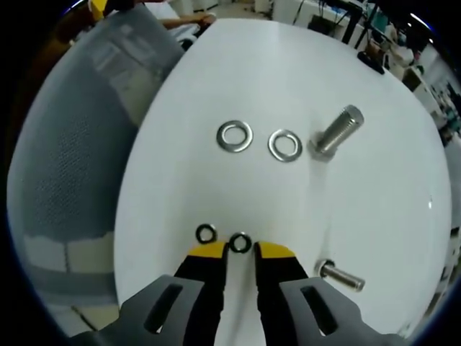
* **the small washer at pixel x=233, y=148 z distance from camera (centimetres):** 14.3
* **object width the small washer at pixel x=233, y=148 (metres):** 0.035
